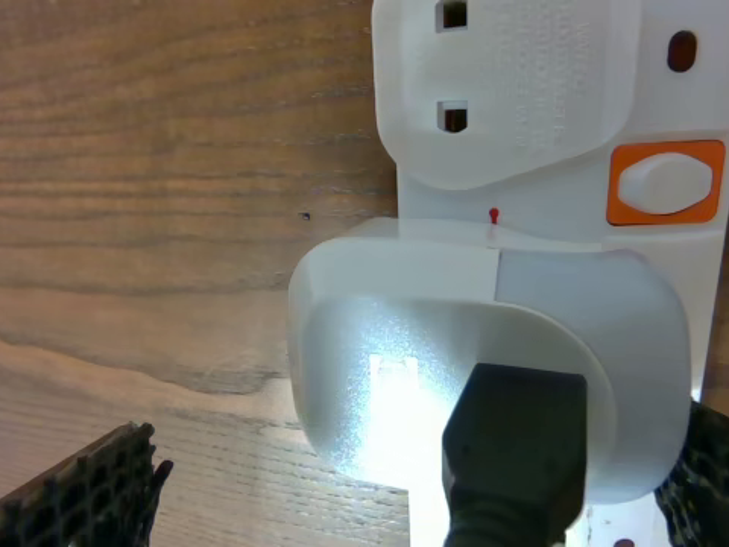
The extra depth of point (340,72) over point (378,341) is 1.9 inches.
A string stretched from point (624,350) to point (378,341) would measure 1.5 inches.
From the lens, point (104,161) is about 6.5 inches away.
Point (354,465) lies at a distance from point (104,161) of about 5.3 inches.
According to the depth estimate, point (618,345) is 2.8 inches from the camera.
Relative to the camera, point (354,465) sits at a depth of 3.6 inches.
